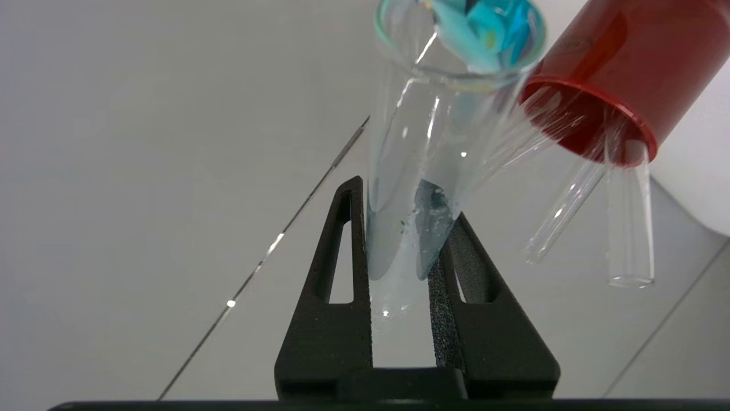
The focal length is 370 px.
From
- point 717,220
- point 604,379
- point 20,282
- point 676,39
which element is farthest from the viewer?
point 604,379

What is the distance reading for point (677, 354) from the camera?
1.436 feet

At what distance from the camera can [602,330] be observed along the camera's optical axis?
1.379ft

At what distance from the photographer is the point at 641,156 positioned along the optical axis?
0.641 feet

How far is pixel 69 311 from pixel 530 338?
0.400 meters

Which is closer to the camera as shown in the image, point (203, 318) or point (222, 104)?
point (222, 104)

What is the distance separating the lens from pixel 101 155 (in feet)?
1.010

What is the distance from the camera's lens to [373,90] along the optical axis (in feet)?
1.098

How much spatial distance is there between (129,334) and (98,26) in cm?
26.9

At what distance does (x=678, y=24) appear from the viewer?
0.177 metres

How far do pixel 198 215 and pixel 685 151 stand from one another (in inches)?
17.82

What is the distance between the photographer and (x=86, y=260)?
1.059 feet

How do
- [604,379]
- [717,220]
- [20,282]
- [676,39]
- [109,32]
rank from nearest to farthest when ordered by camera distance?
[676,39] → [109,32] → [20,282] → [717,220] → [604,379]

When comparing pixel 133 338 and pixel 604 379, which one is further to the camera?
pixel 604 379

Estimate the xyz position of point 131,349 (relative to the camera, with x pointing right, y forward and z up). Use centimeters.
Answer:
(-21.8, 34.5, -13.8)

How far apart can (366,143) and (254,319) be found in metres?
0.202

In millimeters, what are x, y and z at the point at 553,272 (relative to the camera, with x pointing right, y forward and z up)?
(210, 400, -76)

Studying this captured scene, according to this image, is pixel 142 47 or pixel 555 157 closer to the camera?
pixel 142 47

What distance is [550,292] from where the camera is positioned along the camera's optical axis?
404 millimetres

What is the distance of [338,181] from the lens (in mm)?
346

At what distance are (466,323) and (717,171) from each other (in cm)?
39.9

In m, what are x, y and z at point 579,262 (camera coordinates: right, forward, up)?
(0.241, 0.403, -0.066)

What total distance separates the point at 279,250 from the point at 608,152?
0.889ft
